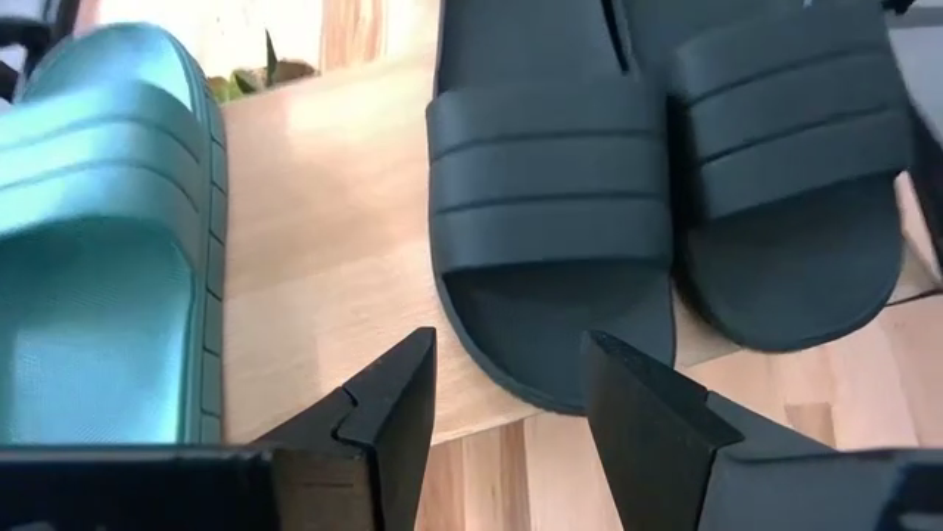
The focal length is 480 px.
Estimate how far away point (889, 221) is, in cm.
18.7
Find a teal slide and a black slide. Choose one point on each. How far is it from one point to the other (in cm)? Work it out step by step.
Teal slide: pixel (112, 134), depth ≈ 18.3 cm
Black slide: pixel (551, 211), depth ≈ 16.9 cm
Offset across the image ≈ 17.0 cm
Depth offset = 18.3 − 16.9 = 1.4 cm
Total distance = √(offset across the image² + depth offset²) = √(17.0² + 1.4²) = 17.1 cm
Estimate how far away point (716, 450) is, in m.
0.057
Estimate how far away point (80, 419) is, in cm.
18.6
